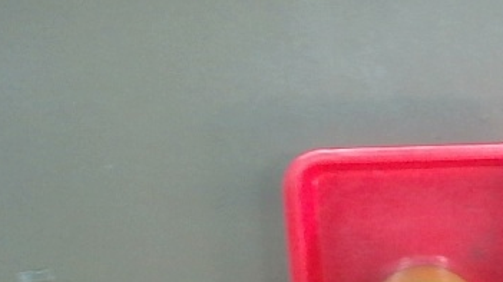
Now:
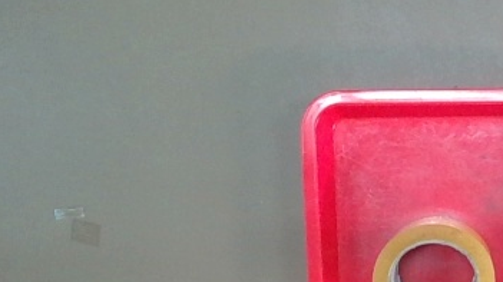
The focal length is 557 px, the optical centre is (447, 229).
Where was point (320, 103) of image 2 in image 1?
[302, 160]
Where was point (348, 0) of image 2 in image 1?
[326, 53]
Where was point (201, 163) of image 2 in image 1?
[177, 221]
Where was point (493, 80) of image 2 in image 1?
[476, 131]
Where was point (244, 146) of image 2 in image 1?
[222, 203]
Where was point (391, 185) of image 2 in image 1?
[376, 237]
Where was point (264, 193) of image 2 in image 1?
[245, 249]
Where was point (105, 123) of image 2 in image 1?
[71, 183]
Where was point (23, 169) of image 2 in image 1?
out of view
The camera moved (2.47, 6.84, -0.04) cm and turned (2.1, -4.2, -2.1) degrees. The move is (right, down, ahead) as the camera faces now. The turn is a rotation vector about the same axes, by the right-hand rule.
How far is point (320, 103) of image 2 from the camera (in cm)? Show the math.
Match in image 1: (302, 160)
Lens distortion: small
Without the rotation = (302, 160) rotated by (-2.1, 4.2, 2.1) degrees = (348, 177)
Disparity in y = 177 − 103 = 74 px
Pixels from centre = 177 − 229 = -52 px
Depth = (focal length × move down − pixels from centre × move ahead) / disparity = (557 × 6.84 − (-52) × (-0.04)) / 74 = (3809.88 − 2.08) / 74 = 3807.8 / 74 = 51.5 cm
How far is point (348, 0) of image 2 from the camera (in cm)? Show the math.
Match in image 1: (326, 53)
Lens distortion: small
Without the rotation = (326, 53) rotated by (-2.1, 4.2, 2.1) degrees = (375, 74)
Disparity in y = 74 − 0 = 74 px
Pixels from centre = 74 − 229 = -155 px
Depth = (focal length × move down − pixels from centre × move ahead) / disparity = (557 × 6.84 − (-155) × (-0.04)) / 74 = (3809.88 − 6.2) / 74 = 3803.68 / 74 = 51.4 cm
